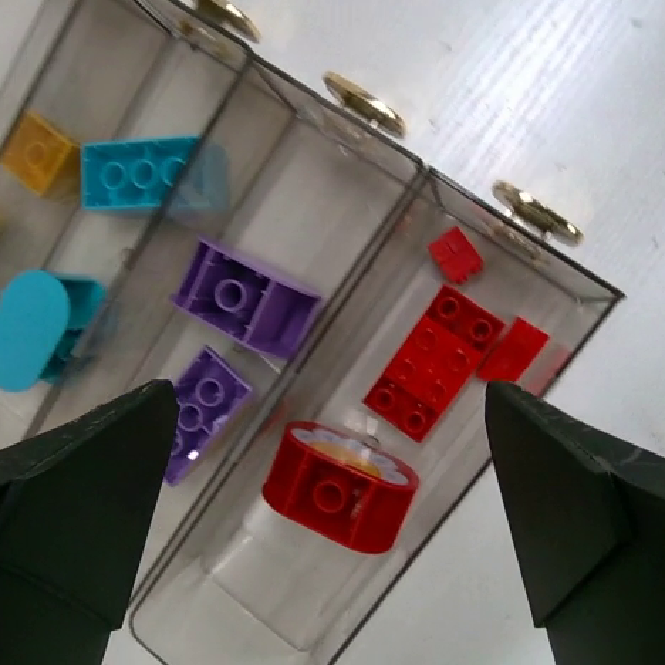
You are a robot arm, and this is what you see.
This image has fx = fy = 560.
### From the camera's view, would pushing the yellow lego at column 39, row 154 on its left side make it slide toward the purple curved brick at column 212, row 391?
Yes.

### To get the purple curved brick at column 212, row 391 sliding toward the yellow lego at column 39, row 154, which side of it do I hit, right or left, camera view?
Right.

